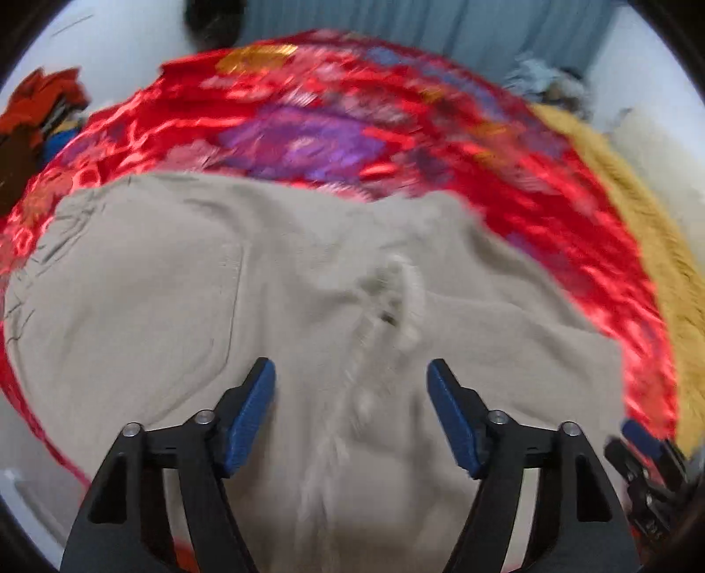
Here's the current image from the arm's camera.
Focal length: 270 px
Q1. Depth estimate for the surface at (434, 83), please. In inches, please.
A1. 21.3 in

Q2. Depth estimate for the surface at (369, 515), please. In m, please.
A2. 0.103 m

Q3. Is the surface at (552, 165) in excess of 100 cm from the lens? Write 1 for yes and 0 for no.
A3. 0

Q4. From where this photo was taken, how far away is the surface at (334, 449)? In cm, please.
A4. 12.2 cm

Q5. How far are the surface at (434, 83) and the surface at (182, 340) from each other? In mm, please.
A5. 776 mm

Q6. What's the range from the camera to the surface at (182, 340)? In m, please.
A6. 0.122 m

